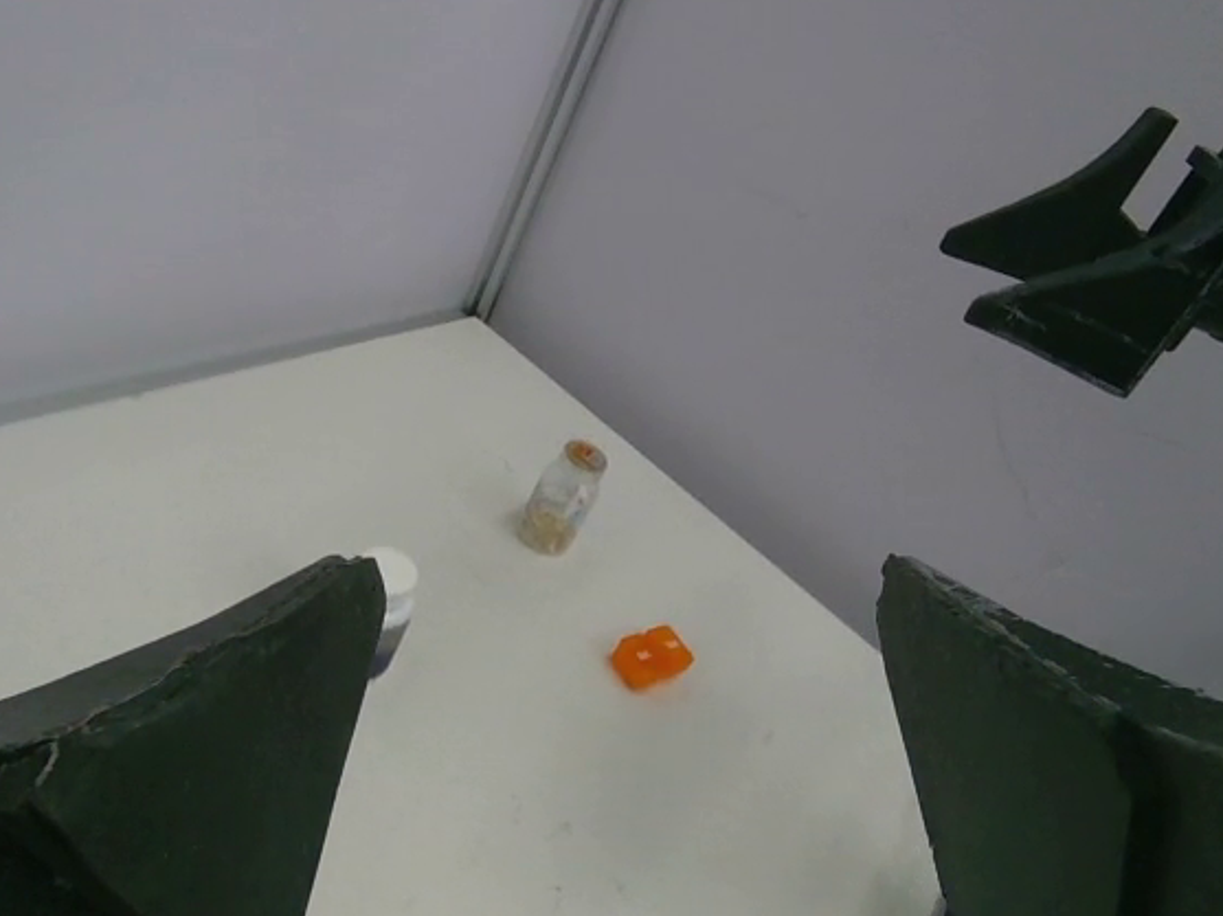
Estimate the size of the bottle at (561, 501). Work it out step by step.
Actual span ≈ 10.3 cm
Edges: (536, 548), (592, 444)
Apparent span = √((592 - 536)² + (548 - 444)²) = 118 px
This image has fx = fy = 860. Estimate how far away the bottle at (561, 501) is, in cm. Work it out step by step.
Depth = focal length · actual span / apparent span = 860 · 10.3 / 118 = 75.1 cm
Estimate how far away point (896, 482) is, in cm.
83.0
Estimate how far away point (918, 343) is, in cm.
78.4
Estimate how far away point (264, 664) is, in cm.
10.5
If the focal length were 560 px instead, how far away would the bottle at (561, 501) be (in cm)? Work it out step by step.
Depth = focal length · actual span / apparent span = 560 · 10.3 / 118 = 48.9 cm
